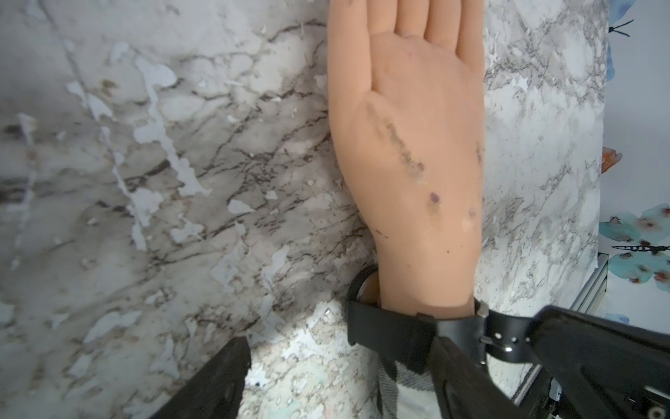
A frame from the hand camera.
Please report the distance between the lens and the spot at column 244, row 221. Answer in millimeters.
I'd say 98 mm.
Say which is more distant from the camera: the spot at column 188, row 309 or the spot at column 331, row 313.
The spot at column 331, row 313, it's more distant.
I want the one farther from the camera, the spot at column 209, row 30 or the spot at column 566, row 97.
The spot at column 566, row 97 is the farther one.
Depth estimate for the spot at column 472, row 239, please. Answer in millimeters.
102 mm, roughly.
the camera and the spot at column 149, row 37 more than 36 mm apart? Write 1 for yes and 0 for no.
1
how far is the spot at column 472, row 239 from the spot at column 331, row 313 in real life
Answer in millimeters.
roughly 77 mm
